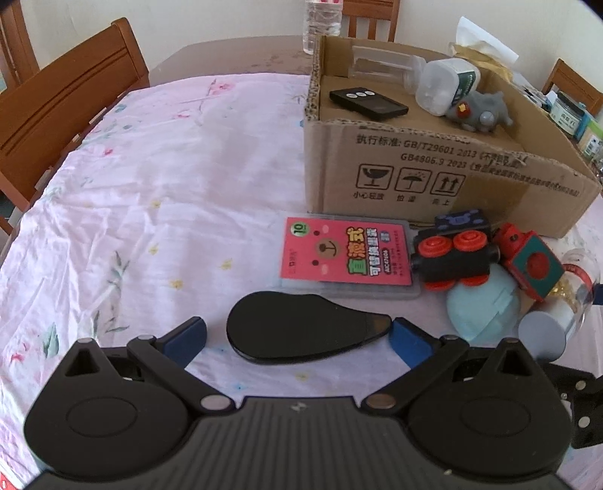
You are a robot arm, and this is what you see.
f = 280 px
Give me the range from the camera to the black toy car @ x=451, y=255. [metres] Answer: Depth: 0.134 m.
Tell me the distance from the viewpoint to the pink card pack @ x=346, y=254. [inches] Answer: Depth: 6.5 in.
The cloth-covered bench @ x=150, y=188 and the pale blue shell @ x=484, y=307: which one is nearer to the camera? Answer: The pale blue shell, I think.
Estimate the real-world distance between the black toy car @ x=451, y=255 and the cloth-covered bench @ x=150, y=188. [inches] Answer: I get 8.8 in.
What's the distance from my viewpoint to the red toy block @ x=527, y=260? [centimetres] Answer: Around 12.6 cm.
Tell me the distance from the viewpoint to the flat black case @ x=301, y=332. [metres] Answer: 0.142 m, roughly.
